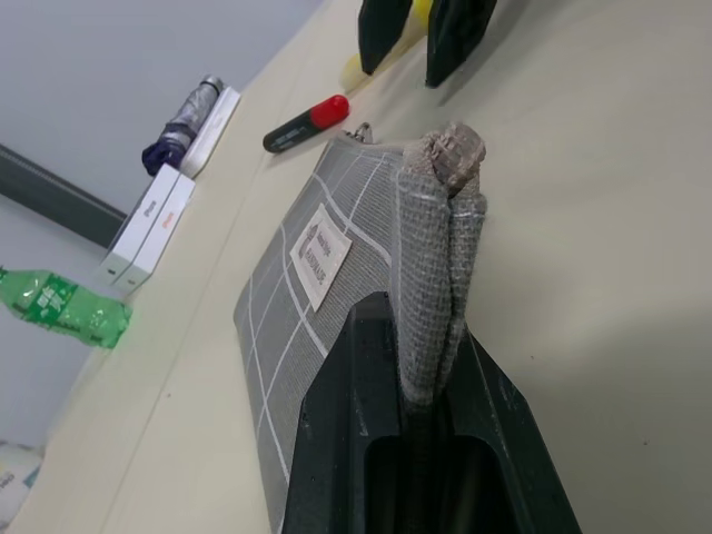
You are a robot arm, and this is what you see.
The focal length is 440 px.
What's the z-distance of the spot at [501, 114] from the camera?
I'd say 17.4 cm.
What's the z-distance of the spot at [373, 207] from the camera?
I'd say 14.5 cm.
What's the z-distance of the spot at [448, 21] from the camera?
I'd say 20.0 cm.
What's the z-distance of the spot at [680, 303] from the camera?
I'd say 8.9 cm.
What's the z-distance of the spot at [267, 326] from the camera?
I'd say 19.7 cm.
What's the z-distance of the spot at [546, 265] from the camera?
I'd say 12.0 cm.
